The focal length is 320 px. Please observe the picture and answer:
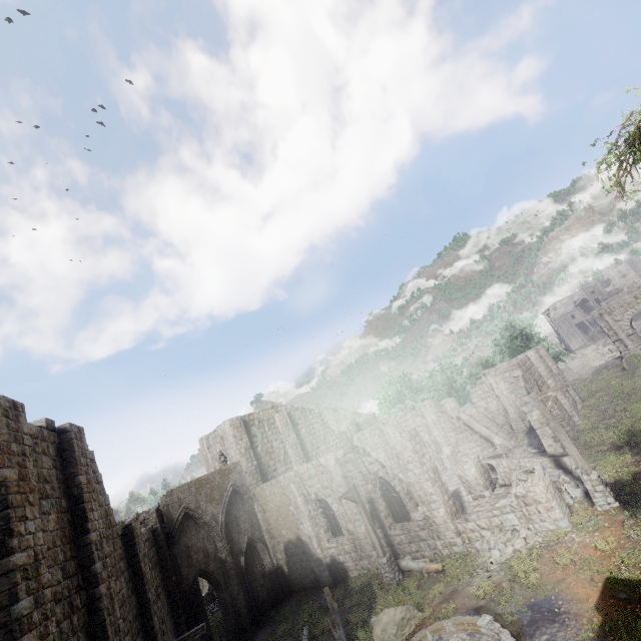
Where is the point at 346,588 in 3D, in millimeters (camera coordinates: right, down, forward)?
(1469, 15413, 18438)

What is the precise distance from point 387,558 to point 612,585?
375 inches

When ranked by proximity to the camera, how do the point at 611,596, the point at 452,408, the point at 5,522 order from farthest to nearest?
the point at 452,408 → the point at 611,596 → the point at 5,522

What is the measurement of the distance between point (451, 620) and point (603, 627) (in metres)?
4.18

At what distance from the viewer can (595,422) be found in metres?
22.0

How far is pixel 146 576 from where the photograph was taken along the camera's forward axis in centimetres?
1502

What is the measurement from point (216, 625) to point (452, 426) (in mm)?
24126

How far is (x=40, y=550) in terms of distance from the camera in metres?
8.31

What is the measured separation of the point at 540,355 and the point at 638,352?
16513 mm

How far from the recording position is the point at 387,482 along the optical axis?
72.3 feet

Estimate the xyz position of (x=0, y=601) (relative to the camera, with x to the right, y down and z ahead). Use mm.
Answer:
(-7044, 6184, 7055)

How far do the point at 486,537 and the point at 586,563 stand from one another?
166 inches

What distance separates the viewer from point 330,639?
47.3 ft

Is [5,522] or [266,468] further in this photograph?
[266,468]

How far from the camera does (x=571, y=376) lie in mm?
49281

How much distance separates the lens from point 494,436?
2692 cm

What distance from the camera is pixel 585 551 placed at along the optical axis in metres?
11.0

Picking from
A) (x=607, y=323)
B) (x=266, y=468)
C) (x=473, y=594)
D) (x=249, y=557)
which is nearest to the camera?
(x=473, y=594)

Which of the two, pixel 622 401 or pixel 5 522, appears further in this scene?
pixel 622 401

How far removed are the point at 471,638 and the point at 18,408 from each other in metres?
14.5

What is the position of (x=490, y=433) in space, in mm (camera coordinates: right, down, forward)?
(14368, 9536, 27125)

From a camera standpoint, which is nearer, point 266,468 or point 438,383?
point 266,468

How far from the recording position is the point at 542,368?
24.6m
